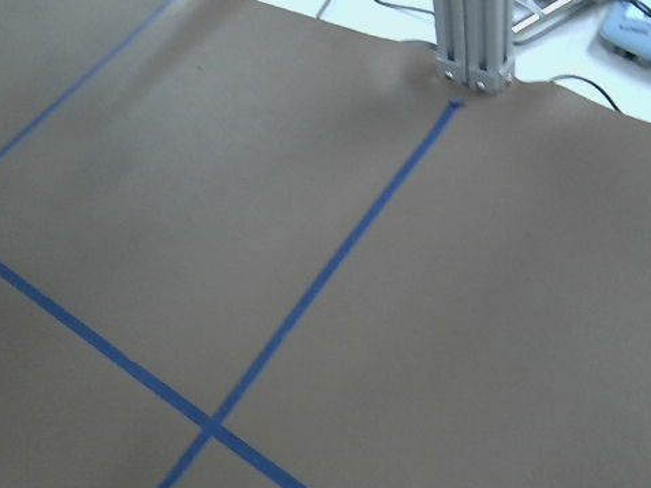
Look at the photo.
the spot at (219, 405) depth (from camera) ... 46.1 centimetres
the spot at (146, 321) depth (from camera) ... 51.9 centimetres
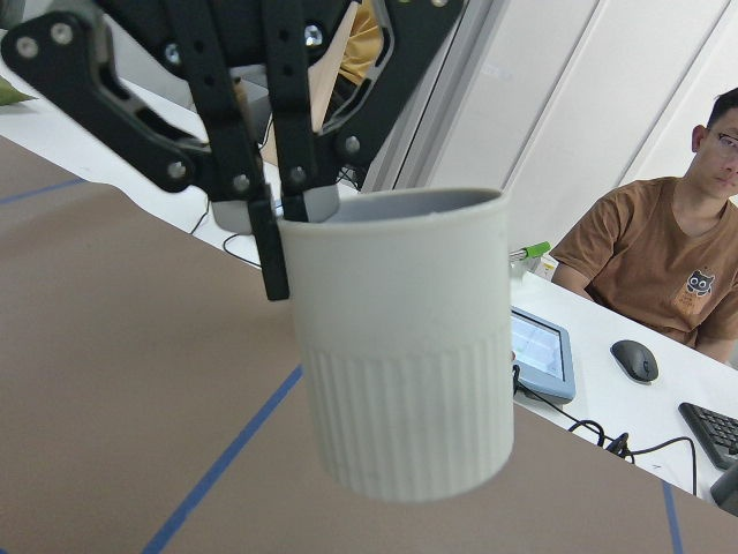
the spot at (675, 105) depth (from camera) ... 210.6 centimetres
the spot at (580, 76) depth (from camera) ... 217.1 centimetres
